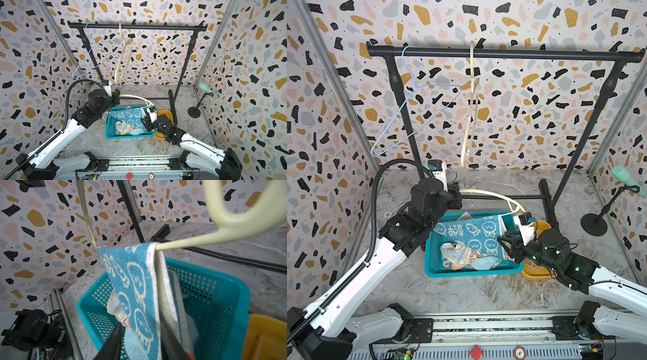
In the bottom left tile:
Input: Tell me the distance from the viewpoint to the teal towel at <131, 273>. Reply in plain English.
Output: 4.7 in or so.
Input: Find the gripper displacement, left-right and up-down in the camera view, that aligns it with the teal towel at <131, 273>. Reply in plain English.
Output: Slide 0.5 in left and 1.2 in up.
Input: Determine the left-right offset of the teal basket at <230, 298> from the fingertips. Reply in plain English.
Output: Looks like 7.1 in right.
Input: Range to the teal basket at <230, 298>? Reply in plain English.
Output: Roughly 8.1 in.
